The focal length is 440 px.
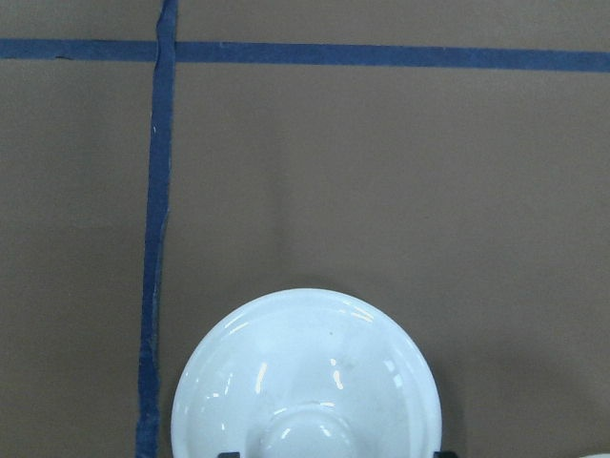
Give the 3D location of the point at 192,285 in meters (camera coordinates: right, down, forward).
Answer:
(-0.049, 0.023, 0.192)

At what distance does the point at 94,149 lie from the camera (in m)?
0.20

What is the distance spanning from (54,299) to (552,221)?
220 millimetres

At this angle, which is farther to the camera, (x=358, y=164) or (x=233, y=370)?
(x=358, y=164)

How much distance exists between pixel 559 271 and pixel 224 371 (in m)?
0.15

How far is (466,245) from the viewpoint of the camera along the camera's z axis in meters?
0.20

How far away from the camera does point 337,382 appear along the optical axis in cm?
18.1

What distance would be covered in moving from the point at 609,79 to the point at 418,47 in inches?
3.49

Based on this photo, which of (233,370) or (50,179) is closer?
(233,370)

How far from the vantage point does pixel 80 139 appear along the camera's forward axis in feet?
0.65

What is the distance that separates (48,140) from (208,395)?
0.13 metres

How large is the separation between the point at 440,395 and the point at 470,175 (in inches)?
3.81

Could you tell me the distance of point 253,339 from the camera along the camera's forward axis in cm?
17.7

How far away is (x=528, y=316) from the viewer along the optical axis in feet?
0.63

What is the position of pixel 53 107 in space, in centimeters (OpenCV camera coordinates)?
(-11.3, -5.6, 19.8)

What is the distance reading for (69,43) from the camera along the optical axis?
0.20 m

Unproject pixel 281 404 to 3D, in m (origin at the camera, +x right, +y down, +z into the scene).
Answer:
(-0.010, 0.070, 0.181)

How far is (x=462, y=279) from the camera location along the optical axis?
0.636ft

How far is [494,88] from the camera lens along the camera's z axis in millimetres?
201

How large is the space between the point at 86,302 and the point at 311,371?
0.332 feet

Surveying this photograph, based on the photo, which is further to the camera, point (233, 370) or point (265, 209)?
point (265, 209)
